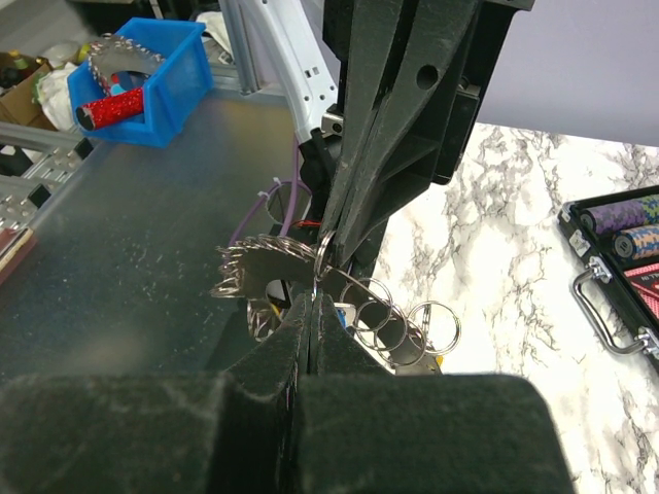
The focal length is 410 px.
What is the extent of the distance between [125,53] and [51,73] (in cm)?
143.2

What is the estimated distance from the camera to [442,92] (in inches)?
6.86

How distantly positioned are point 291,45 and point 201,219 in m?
0.283

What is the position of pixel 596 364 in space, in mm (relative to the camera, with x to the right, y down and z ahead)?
(293, 128, 443)

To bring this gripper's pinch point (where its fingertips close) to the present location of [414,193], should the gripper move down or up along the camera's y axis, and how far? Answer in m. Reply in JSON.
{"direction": "up", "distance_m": 0.047}

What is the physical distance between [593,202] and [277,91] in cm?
56.9

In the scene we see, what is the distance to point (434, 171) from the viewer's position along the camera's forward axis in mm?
206

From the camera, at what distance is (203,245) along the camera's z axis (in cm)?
57.3

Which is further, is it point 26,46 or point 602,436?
point 26,46

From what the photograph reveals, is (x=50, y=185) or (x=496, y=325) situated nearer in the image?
(x=496, y=325)

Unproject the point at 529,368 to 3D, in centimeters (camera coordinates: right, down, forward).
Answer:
(21.9, 13.3, 44.6)

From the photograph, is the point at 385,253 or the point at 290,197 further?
the point at 290,197

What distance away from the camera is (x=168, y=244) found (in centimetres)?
57.9

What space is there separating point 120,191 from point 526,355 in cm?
63.1

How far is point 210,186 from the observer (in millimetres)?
641

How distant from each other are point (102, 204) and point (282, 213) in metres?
0.293

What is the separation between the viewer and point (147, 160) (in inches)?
27.10

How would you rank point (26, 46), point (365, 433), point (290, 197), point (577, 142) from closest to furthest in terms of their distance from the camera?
point (365, 433)
point (290, 197)
point (577, 142)
point (26, 46)

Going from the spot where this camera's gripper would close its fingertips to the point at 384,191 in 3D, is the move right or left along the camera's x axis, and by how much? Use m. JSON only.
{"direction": "right", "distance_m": 0.031}

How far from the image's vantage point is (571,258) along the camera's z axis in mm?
524

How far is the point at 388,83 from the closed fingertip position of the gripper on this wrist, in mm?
94

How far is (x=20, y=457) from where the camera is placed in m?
0.030

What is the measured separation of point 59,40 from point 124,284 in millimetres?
2301

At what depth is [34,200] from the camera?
0.630 metres

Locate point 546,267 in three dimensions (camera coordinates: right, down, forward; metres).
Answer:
(0.277, 0.023, 0.521)

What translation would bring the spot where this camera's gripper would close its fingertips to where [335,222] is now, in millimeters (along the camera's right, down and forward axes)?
(7, -30, 15)

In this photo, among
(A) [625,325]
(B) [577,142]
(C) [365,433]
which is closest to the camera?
(C) [365,433]
